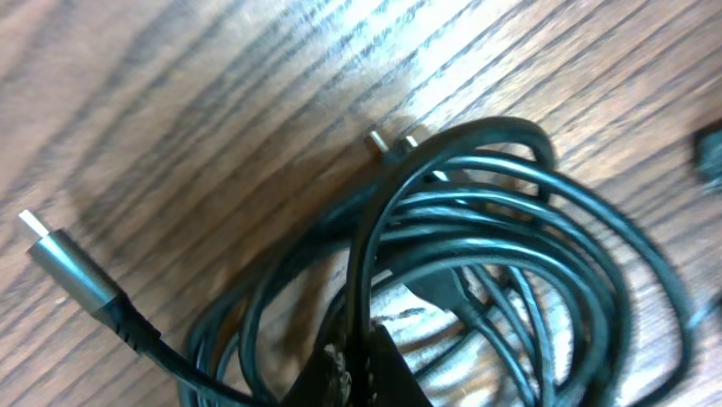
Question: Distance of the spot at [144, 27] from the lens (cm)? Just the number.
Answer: 10.1

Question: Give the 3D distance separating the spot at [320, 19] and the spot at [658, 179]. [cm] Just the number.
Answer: 11.6

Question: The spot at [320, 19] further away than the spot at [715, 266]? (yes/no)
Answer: No

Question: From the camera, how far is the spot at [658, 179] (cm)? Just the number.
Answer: 12.2

